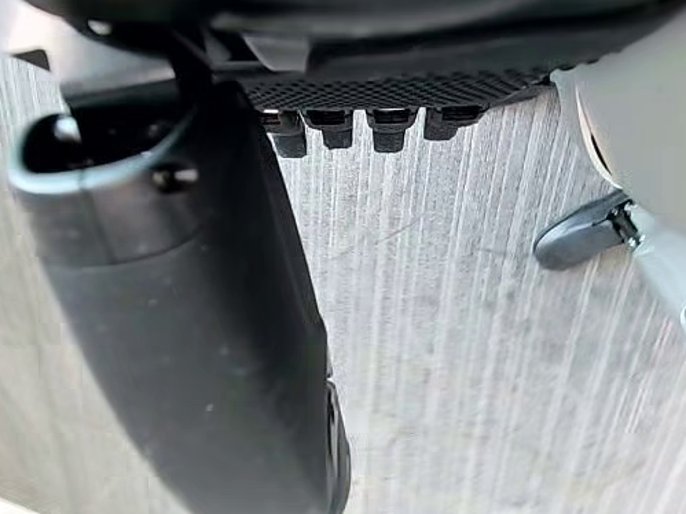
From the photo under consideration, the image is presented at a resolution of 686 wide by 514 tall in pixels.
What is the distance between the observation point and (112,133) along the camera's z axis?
55 mm

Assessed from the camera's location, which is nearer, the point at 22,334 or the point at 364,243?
the point at 364,243

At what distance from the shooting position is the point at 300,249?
79mm

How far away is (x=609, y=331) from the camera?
596 millimetres

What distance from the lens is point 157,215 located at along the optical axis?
5.0 centimetres

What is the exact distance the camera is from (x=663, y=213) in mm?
120

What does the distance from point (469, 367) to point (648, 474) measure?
31.8 centimetres

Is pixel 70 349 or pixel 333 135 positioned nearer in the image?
pixel 333 135

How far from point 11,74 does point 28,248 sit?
350 mm

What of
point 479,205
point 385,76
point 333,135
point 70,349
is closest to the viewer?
point 385,76

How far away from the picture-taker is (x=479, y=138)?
1.853 ft

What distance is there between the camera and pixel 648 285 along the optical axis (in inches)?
21.84

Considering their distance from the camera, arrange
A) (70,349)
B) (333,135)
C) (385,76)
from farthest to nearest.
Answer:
(70,349), (333,135), (385,76)

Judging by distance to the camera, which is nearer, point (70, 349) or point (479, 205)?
point (479, 205)

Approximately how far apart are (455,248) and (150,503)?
992 millimetres

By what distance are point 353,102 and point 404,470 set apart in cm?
83.6

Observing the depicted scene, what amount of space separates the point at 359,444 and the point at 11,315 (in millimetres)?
853

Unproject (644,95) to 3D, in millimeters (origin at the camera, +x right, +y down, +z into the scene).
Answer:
(78, -42, 104)

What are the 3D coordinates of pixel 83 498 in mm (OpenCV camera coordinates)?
(-689, 639, 1138)

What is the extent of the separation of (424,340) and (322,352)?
637 millimetres

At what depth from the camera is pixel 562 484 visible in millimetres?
699

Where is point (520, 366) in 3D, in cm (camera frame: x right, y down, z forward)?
(27.9, 17.2, 65.4)

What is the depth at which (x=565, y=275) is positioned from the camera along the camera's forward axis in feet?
1.933
